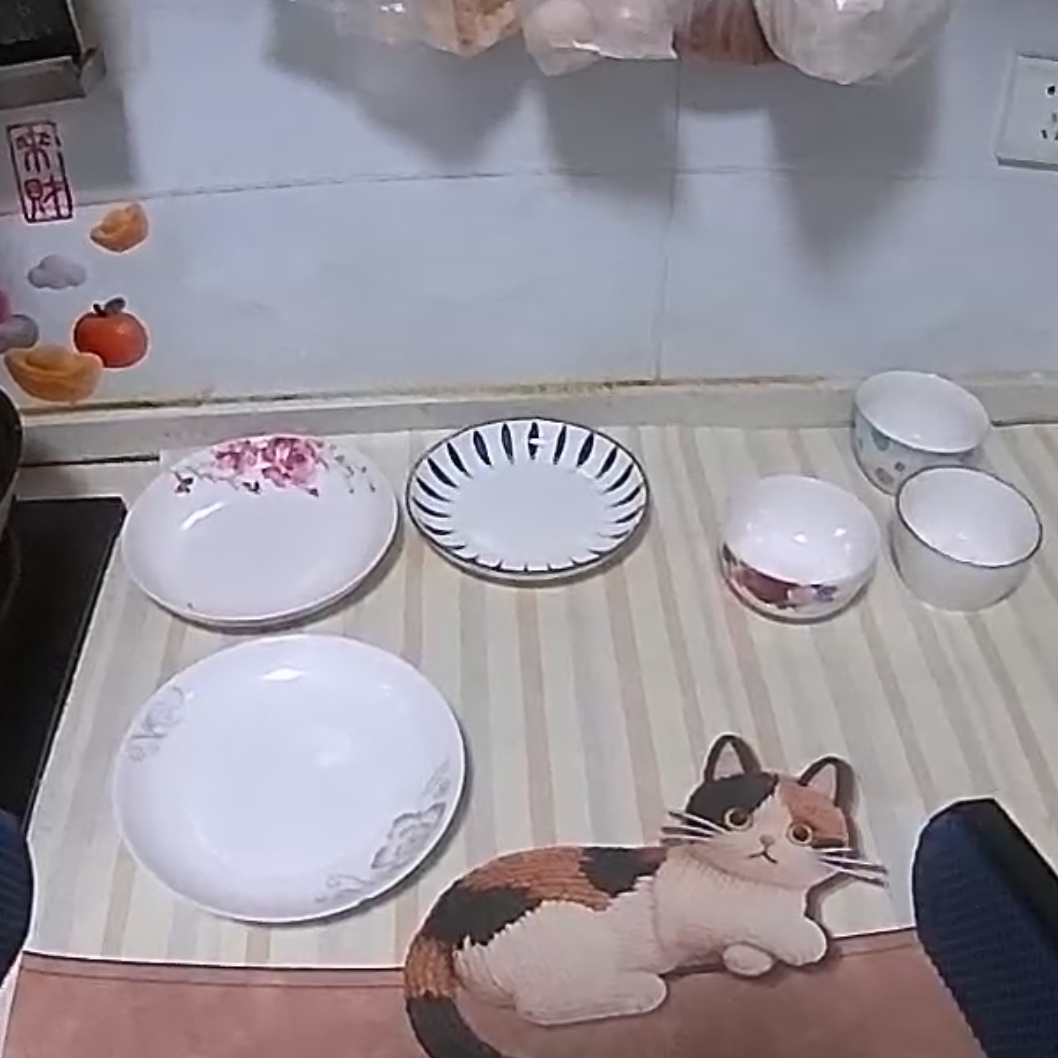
> The blue-striped plate at (536, 500) is fixed in place; which horizontal direction should the flowered plate at (259, 527) be shifted to reach it?
Right
> Say whether the dark-rimmed white bowl at (967, 536) appears up or down from the plain white plate at (289, 773) in the image.
Up
> In the frame, is the flowered bowl at (800, 544) to the right or to the left of the flowered plate at (259, 527)?
Right
> Which side of the dark-rimmed white bowl at (967, 536) is the plain white plate at (289, 773) on in the image, left or right?
Left
> As seen in the frame, should the plain white plate at (289, 773) be carried up or down to reach the blue-striped plate at (536, 500)?
Up
> I need the image direction: is the flowered plate at (259, 527) up or down from the plain white plate at (289, 773) in this shot?
Up
